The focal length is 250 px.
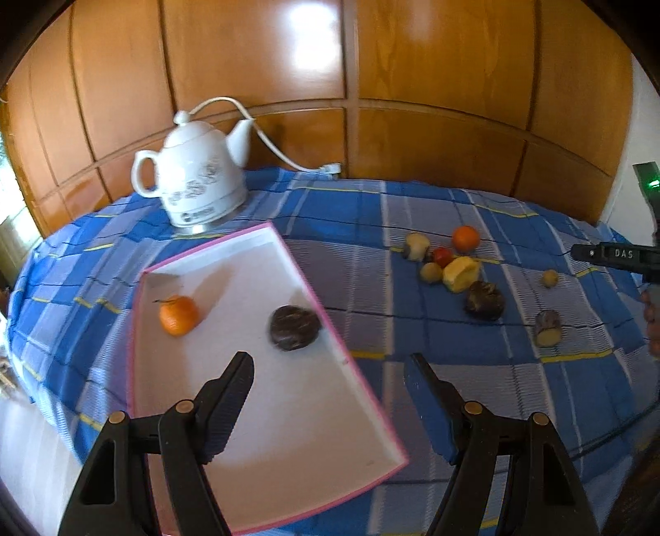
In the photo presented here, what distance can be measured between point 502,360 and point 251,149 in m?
0.555

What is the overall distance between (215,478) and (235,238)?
259 mm

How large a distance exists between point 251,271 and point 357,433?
20.7 centimetres

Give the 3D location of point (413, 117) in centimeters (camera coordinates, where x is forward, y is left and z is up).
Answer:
(37.6, -16.0, 31.8)

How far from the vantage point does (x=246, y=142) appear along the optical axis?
335mm

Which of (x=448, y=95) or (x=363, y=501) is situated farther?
(x=448, y=95)

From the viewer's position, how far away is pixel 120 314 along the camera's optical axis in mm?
252

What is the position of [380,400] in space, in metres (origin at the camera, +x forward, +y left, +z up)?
(0.183, -0.041, -0.089)

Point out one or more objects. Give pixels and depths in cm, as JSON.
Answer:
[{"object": "small red fruit", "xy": [442, 256], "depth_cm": 27.9}, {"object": "tangerine", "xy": [178, 315], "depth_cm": 21.2}, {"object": "dark round fruit", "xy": [294, 328], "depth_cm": 20.1}, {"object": "pink-rimmed white tray", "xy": [289, 412], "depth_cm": 17.6}, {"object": "white kettle", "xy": [198, 181], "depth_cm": 30.9}]

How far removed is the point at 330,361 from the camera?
20.5cm

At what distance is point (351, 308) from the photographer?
250 millimetres

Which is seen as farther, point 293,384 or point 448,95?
point 448,95

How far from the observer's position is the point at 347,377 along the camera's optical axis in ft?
0.629

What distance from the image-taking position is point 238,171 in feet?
1.166

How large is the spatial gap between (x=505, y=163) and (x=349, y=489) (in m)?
0.602

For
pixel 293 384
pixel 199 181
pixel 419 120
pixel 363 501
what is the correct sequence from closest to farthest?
pixel 363 501 → pixel 293 384 → pixel 199 181 → pixel 419 120

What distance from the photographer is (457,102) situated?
0.331 metres

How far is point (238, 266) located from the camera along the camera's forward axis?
11.50 inches
